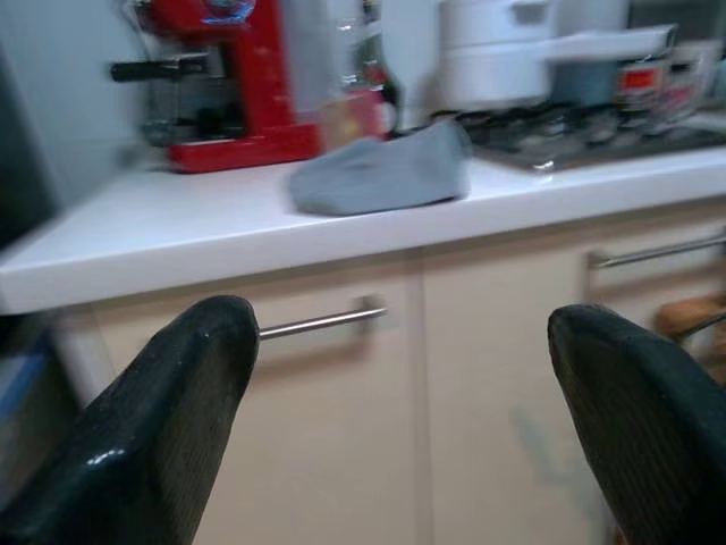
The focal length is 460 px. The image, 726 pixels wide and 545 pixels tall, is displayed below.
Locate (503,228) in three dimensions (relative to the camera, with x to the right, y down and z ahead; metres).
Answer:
(0.125, -0.040, 0.412)

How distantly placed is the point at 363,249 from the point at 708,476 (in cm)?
32.8

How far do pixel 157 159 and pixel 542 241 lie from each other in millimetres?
683

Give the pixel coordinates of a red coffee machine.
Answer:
(231, 85)

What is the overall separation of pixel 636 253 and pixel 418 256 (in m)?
0.238

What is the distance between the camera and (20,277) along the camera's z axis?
323 mm

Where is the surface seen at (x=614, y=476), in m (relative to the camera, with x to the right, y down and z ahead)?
(0.042, 0.034, 0.077)

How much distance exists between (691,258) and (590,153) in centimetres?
16.9

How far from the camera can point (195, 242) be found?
344 mm

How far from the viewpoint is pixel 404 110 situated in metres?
0.832

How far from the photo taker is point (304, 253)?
36.8cm

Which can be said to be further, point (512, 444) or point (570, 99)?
point (570, 99)

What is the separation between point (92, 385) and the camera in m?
0.381

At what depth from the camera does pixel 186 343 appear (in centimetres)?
7.4

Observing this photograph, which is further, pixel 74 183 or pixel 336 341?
pixel 74 183

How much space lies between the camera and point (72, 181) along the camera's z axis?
85.6cm

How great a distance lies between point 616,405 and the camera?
0.076 metres

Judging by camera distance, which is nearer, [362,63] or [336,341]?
[336,341]
